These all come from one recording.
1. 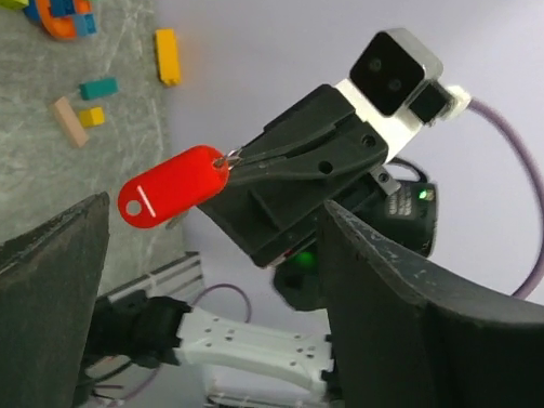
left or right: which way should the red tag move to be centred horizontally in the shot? right
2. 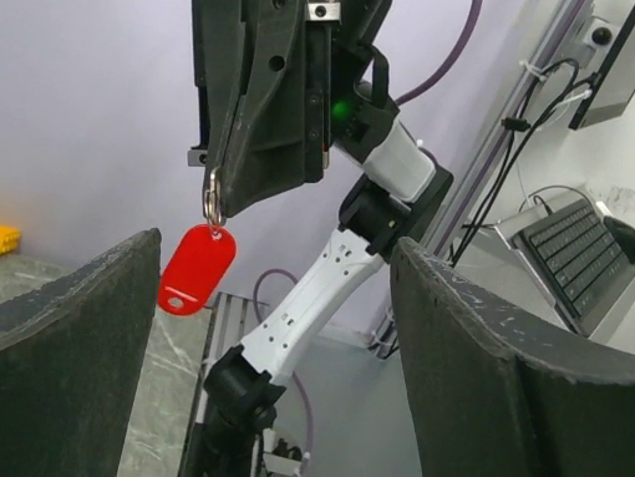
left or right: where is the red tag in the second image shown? left
